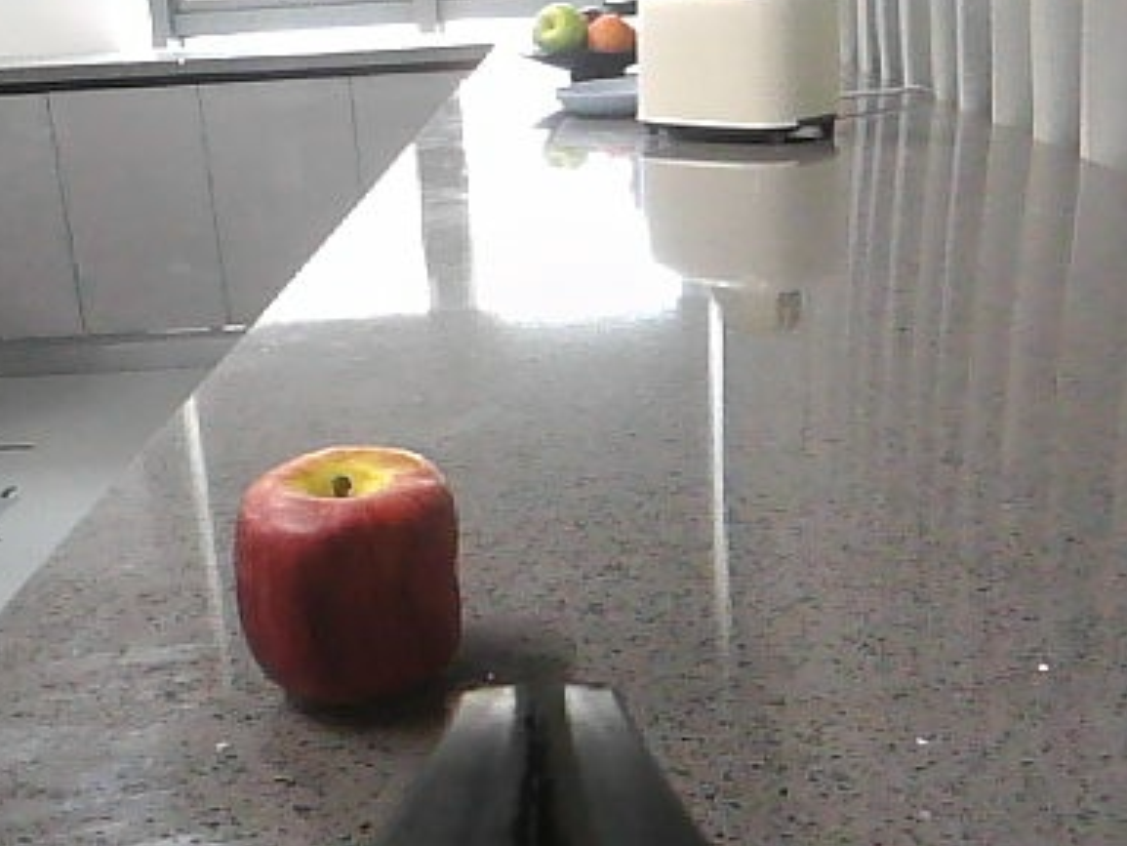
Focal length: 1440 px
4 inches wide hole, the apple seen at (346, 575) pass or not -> Yes
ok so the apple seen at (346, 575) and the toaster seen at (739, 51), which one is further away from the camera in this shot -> toaster
